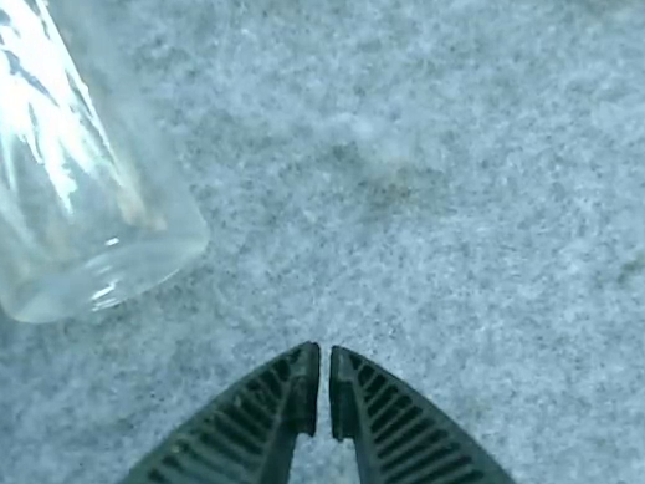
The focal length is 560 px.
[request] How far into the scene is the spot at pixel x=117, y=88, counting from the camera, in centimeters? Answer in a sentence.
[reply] Relative to the camera, the spot at pixel x=117, y=88 sits at a depth of 14.7 centimeters.
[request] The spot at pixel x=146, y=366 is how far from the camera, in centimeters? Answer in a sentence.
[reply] The depth of the spot at pixel x=146, y=366 is 13.7 centimeters.
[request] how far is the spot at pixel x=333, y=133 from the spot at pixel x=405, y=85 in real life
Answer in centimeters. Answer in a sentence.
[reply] The Euclidean distance from the spot at pixel x=405, y=85 to the spot at pixel x=333, y=133 measures 2.3 centimeters.
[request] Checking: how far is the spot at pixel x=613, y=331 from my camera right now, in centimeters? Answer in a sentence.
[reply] The estimated depth of the spot at pixel x=613, y=331 from the camera is 13.3 centimeters.
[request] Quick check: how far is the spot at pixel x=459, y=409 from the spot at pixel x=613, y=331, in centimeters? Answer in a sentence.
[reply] The 3D distance between the spot at pixel x=459, y=409 and the spot at pixel x=613, y=331 comes to 4.3 centimeters.
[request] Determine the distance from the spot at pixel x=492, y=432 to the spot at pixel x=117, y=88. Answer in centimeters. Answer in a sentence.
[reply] The real-world distance between the spot at pixel x=492, y=432 and the spot at pixel x=117, y=88 is approximately 12.6 centimeters.
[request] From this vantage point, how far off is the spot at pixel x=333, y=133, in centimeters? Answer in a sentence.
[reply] Relative to the camera, the spot at pixel x=333, y=133 sits at a depth of 14.5 centimeters.
